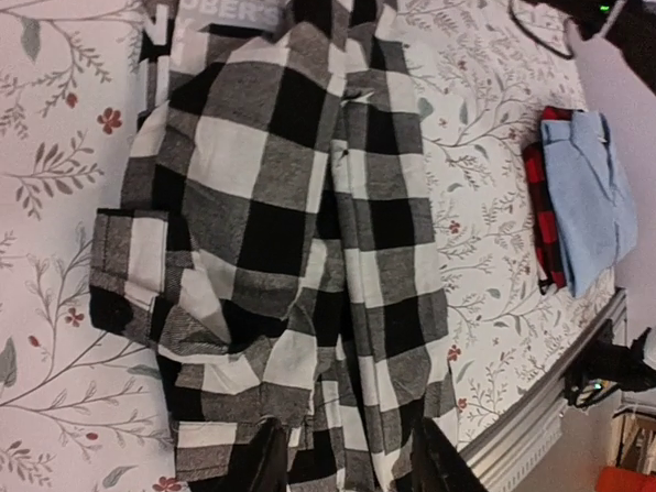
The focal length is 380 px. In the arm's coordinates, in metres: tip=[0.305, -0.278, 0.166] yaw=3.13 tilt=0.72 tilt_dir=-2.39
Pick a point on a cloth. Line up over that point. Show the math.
Cloth: at (268, 242)
Spot straight below the gripper: (245, 354)
Gap right in the picture ≈ 0.024 m
Gap up in the picture ≈ 0.055 m
Picture right, in the arm's axes = (cos(yaw), sin(yaw)) = (cos(3.13), sin(3.13)) = (-1.000, 0.012)
Picture up, in the arm's axes = (-sin(yaw), cos(yaw)) = (-0.012, -1.000)
Move = gap right × picture right + gap up × picture up = 0.024 × (-1.000, 0.012) + 0.055 × (-0.012, -1.000) = (-0.025, -0.055) m
Target = tip + move = (0.305, -0.278) + (-0.025, -0.055) = (0.280, -0.333) m
Distance to move = √((-0.025)² + (-0.055)²) = 0.060 m
Lined up already (within 0.02 m)? 0.060 ≥ 0.02, so no
